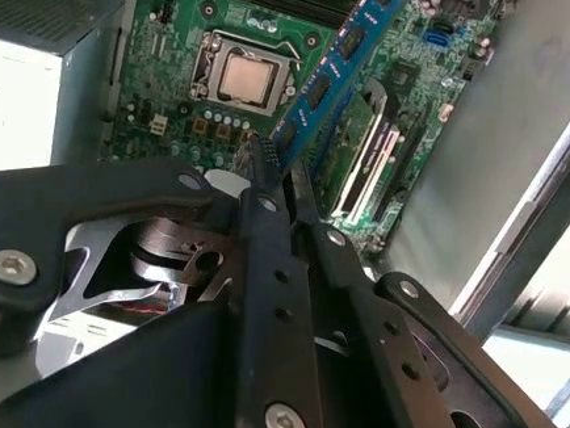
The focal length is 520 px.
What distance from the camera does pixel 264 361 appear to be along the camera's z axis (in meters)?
0.075

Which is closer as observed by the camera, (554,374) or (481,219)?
(481,219)

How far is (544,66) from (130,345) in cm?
31.8

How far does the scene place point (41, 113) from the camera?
0.236 metres

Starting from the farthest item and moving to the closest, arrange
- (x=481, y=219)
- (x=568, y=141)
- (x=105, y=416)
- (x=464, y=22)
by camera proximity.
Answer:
(x=464, y=22)
(x=481, y=219)
(x=568, y=141)
(x=105, y=416)

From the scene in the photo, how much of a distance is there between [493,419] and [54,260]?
0.270ft

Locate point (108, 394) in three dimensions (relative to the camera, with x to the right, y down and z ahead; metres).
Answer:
(-0.023, 0.024, 0.066)

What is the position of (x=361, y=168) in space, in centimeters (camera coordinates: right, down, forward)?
(4.9, -2.9, 34.5)

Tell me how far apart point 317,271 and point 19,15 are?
233 millimetres

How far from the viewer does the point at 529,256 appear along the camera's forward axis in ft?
0.925

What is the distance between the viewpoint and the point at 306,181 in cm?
15.2

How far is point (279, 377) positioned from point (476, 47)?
354 millimetres

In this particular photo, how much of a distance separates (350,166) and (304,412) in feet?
0.924

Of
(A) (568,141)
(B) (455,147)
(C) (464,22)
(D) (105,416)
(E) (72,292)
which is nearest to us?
(D) (105,416)

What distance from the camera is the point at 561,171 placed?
26.1cm

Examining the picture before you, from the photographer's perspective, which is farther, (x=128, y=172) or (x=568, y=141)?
(x=568, y=141)

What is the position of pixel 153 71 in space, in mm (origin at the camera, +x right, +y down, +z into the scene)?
(-96, -104, 371)

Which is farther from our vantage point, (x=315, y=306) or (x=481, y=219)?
(x=481, y=219)

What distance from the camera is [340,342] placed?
0.101 metres

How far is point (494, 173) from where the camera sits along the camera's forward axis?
0.341 m

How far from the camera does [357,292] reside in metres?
0.106

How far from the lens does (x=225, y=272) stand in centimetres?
10.8

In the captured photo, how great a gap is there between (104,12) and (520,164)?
267mm
